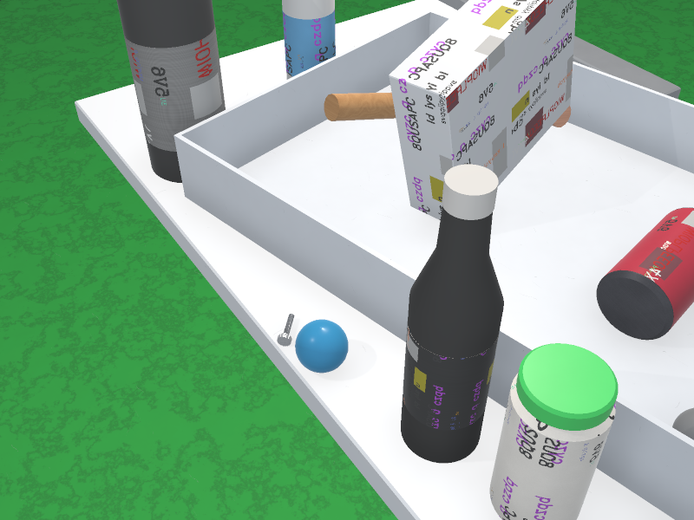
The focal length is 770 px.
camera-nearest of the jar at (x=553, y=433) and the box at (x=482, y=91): the jar
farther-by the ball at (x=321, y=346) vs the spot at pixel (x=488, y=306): 12.8 centimeters
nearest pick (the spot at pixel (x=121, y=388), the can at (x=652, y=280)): the can at (x=652, y=280)
